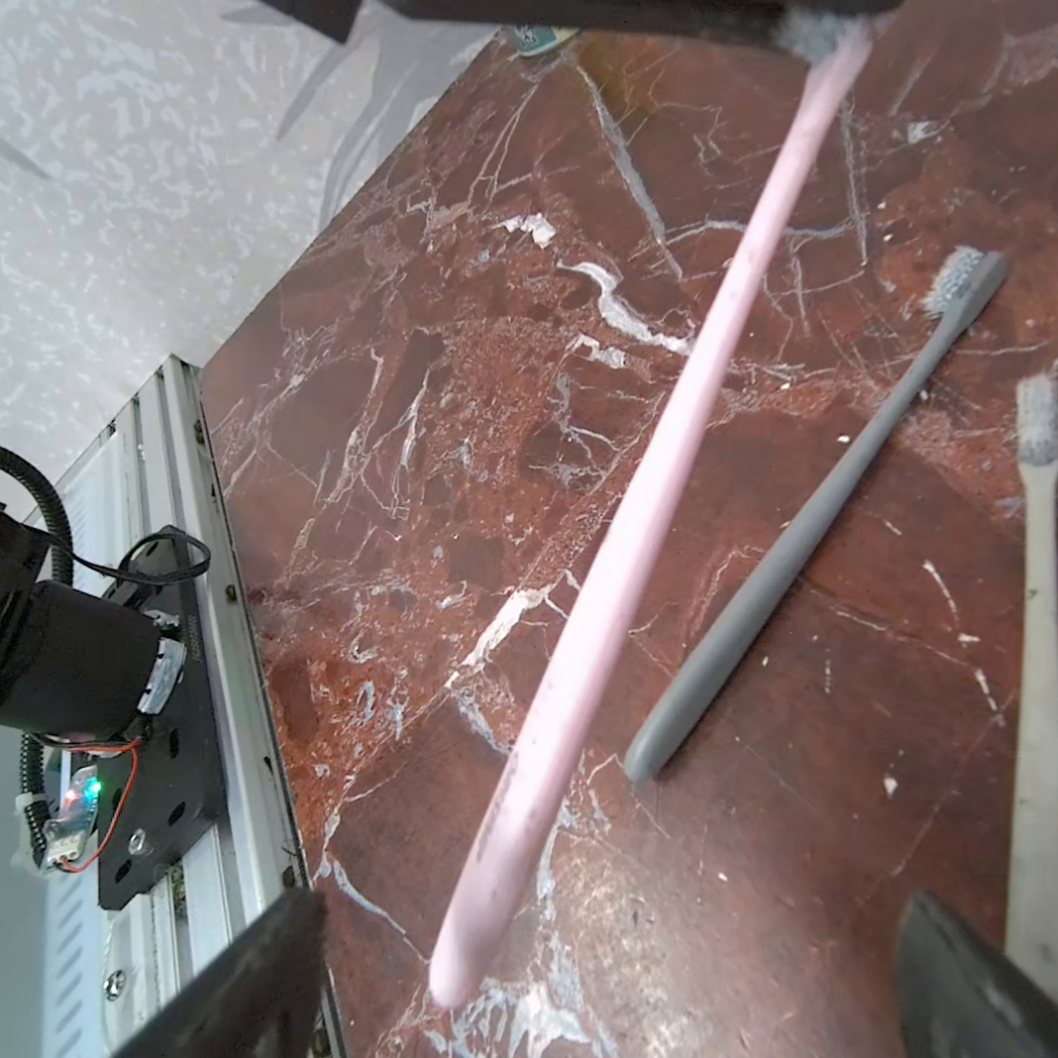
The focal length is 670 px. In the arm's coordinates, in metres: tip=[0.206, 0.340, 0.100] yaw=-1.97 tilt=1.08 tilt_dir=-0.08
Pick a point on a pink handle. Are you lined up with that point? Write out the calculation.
Pink handle: at (557, 703)
Where the gripper would land, going straight down: (793, 940)
Offset right in the image ≈ -0.005 m
Offset up in the image ≈ 0.028 m
Image right, in the arm's axes = (cos(yaw), sin(yaw)) = (cos(-1.97), sin(-1.97)) = (-0.389, -0.921)
Image up, in the arm's axes = (-sin(yaw), cos(yaw)) = (0.921, -0.389)
Move = offset right * image right + offset up * image up = -0.005 * (-0.389, -0.921) + 0.028 * (0.921, -0.389) = (0.028, -0.006) m
Goal = tip + move = (0.206, 0.340) + (0.028, -0.006) = (0.234, 0.334) m
Distance to move = sqrt(0.028^2 + (-0.006)^2) = 0.029 m
Lined up (within 0.02 m)? 0.029 >= 0.02, so no
